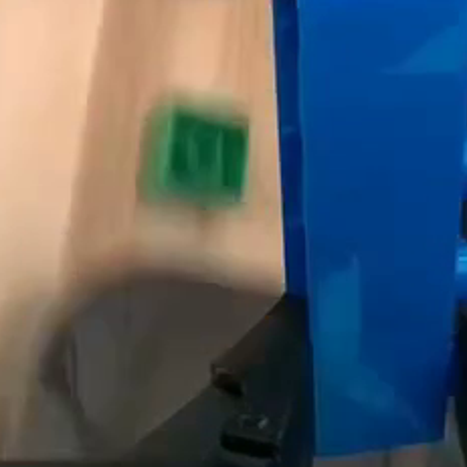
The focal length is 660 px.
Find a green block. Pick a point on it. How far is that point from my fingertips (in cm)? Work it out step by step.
Where the fingertips would meet: pixel (362, 331), depth: about 11.0 cm
Green block: pixel (197, 156), depth: about 23.9 cm
Ahead = object depth - fingertip depth = 23.9 - 11.0 = 12.9 cm
Right of the fingertips: about -4.8 cm
Down from the fingertips: about -4.1 cm
Distance = sqrt(ahead^2 + right^2 + down^2) = sqrt(12.9^2 + (-4.8)^2 + (-4.1)^2) = 14.4 cm
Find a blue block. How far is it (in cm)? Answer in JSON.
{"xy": [385, 27], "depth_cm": 7.3}
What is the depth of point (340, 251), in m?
0.08
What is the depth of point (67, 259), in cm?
22.3
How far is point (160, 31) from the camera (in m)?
0.25
